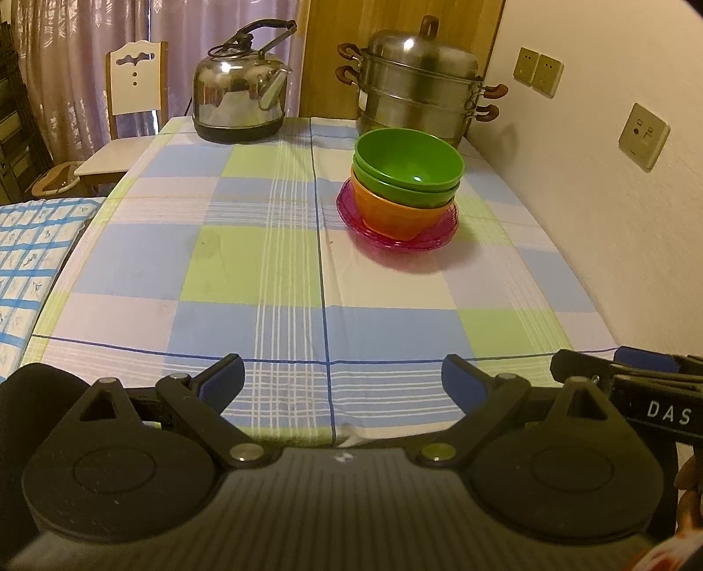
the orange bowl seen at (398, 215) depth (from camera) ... 15.7 inches
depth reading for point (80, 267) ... 14.2 inches
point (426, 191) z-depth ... 14.7 inches
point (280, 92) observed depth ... 23.3 inches
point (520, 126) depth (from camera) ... 25.5 inches
